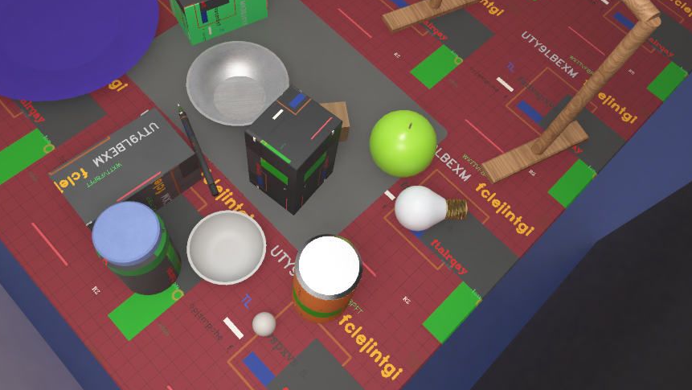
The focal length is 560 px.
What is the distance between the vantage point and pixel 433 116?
76.8 cm

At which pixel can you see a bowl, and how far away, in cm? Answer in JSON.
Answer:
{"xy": [235, 82], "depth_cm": 75.1}

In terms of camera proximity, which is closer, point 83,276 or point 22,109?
point 83,276

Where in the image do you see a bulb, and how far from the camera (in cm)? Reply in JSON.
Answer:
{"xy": [426, 208], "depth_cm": 65.4}

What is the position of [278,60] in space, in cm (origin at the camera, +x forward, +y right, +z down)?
(73.0, -8.7, -17.4)

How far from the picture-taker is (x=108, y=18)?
0.769 metres

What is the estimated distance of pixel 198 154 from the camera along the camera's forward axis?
0.697 meters

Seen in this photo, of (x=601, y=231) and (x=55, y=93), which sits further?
(x=601, y=231)

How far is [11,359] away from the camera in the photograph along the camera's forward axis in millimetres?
1086

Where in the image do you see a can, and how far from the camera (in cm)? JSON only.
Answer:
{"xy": [325, 277], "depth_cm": 53.6}

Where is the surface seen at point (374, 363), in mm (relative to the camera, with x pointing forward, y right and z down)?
(629, 32, 187)

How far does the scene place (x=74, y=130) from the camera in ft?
2.301

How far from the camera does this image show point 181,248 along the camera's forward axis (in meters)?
0.656

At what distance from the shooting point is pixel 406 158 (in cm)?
66.5

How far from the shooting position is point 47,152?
68.6 centimetres

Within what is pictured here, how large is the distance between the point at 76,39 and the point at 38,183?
21.0cm

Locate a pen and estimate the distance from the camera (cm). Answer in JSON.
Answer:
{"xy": [198, 152], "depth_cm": 69.8}

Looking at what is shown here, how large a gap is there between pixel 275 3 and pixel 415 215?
38.8 centimetres

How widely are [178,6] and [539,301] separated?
52.51 inches

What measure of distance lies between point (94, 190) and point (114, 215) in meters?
0.085

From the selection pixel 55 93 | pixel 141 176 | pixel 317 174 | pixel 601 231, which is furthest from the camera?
pixel 601 231
